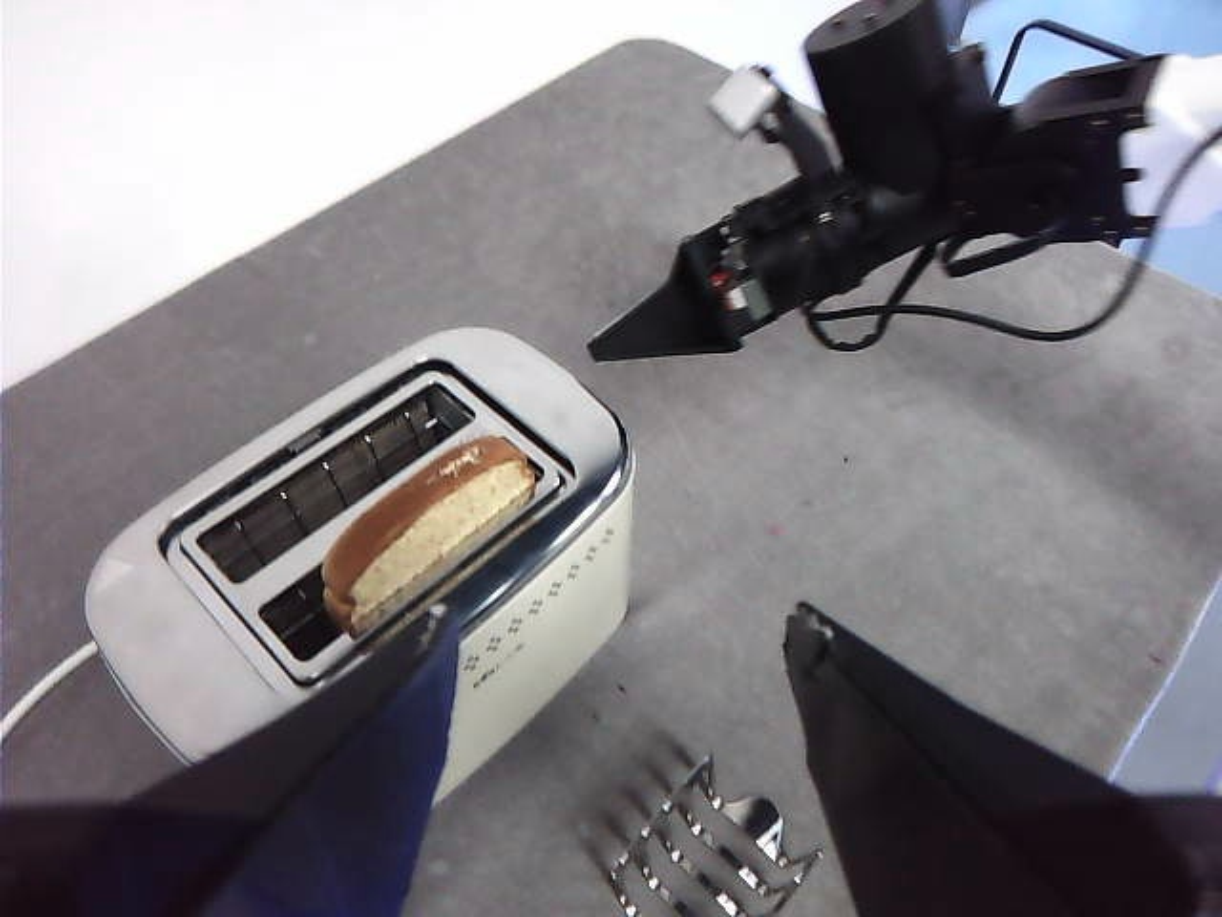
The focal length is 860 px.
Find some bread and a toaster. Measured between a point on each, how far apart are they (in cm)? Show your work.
Bread: at (478, 482), depth ≈ 37.5 cm
Toaster: at (214, 631), depth ≈ 37.8 cm
Gap in the image plane ≈ 13.1 cm
Depth gap = 37.8 - 37.5 = 0.3 cm
Straight-line distance = √(gap in the image plane² + depth gap²) = √(13.1² + 0.3²) = 13.1 cm
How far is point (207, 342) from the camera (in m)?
0.719
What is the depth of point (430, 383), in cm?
46.8
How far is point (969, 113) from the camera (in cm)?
39.4
